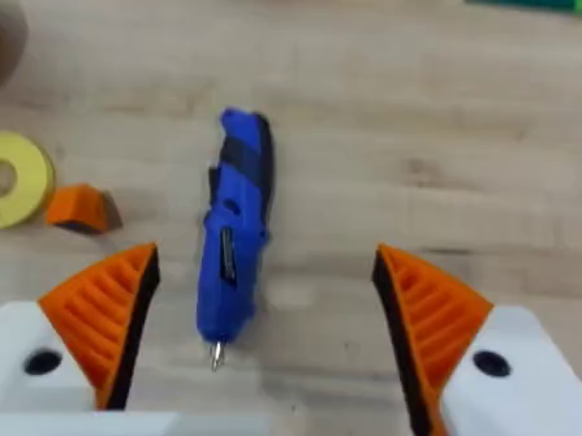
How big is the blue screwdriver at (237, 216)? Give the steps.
True size ≈ 19.7 cm
Edge pixels: (225, 345), (247, 113)
Apparent size = √((247 - 225)² + (345 - 113)²) = 233 px
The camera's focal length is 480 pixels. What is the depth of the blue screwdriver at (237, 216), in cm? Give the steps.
Depth = focal length × true size / apparent size = 480 × 19.7 / 233 = 40.6 cm
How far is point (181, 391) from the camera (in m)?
0.415
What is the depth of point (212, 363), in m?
0.417
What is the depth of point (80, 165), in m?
0.440
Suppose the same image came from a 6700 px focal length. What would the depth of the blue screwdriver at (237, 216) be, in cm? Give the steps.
Depth = focal length × true size / apparent size = 6700 × 19.7 / 233 = 566.5 cm
